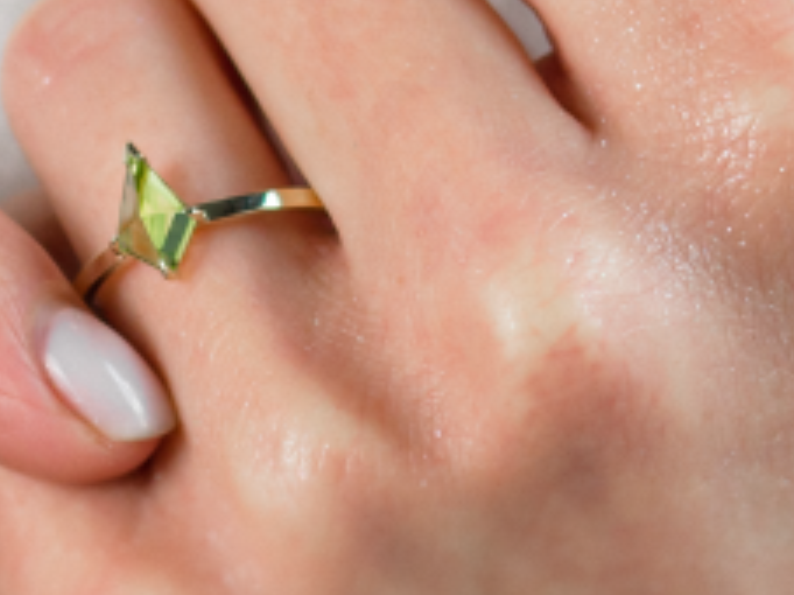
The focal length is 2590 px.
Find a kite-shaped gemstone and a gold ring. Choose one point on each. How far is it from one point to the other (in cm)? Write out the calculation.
Kite-shaped gemstone: pixel (152, 218), depth ~ 19.1 cm
Gold ring: pixel (173, 222), depth ~ 19.1 cm
Difference in the image plane ~ 0.2 cm
Depth difference = 19.1 - 19.1 = 0.0 cm
Straight-line distance = sqrt(difference in the image plane**2 + depth difference**2) = sqrt(0.2**2 + 0.0**2) = 0.2 cm
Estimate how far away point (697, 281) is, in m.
0.19
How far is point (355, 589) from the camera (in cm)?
19.0
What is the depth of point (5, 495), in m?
0.20
